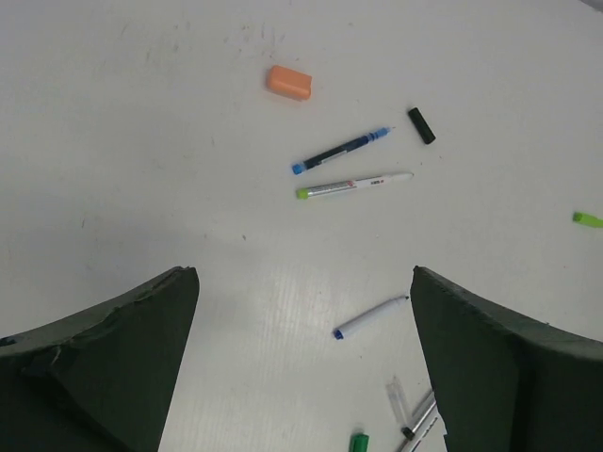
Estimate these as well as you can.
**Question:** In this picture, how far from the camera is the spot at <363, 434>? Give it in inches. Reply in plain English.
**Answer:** Somewhere near 13.8 inches.

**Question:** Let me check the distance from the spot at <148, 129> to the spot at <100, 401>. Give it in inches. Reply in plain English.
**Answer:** approx 11.4 inches

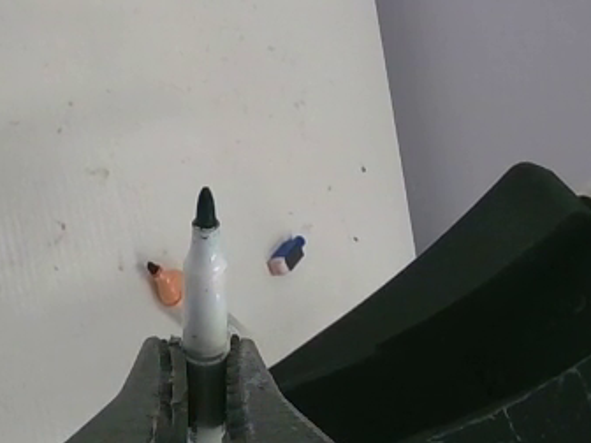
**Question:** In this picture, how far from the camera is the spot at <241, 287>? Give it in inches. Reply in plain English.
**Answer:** Somewhere near 17.6 inches.

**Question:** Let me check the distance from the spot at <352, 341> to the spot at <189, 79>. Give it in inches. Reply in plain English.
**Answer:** approx 11.5 inches

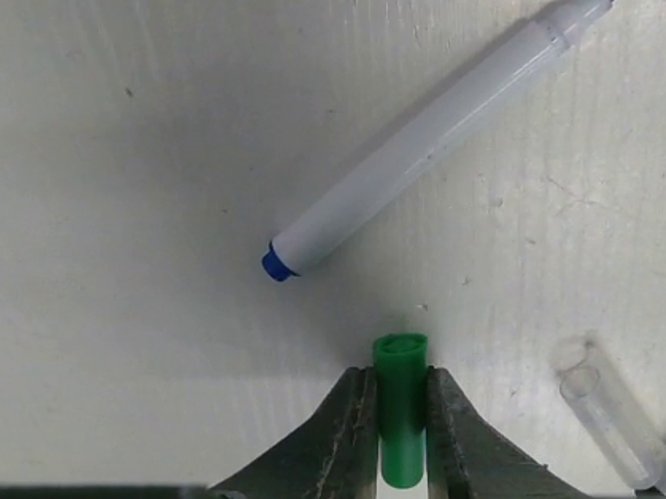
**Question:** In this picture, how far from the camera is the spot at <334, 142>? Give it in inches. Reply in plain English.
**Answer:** Somewhere near 5.0 inches.

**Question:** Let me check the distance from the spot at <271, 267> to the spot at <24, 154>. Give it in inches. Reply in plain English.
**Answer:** approx 2.1 inches

